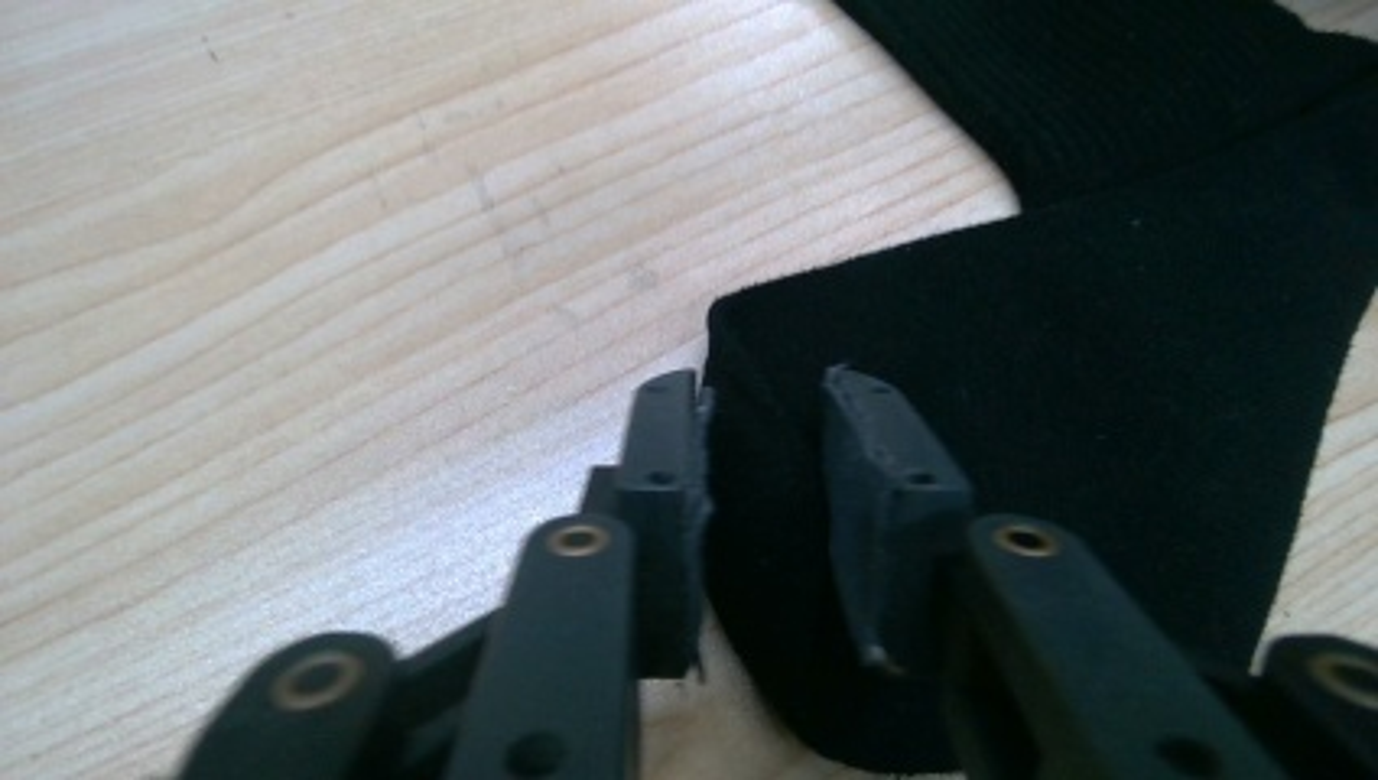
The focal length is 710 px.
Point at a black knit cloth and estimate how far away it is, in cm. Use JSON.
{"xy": [1106, 333], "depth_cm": 11.2}
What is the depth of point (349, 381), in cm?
12.7
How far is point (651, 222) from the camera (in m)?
0.139
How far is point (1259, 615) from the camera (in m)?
0.093
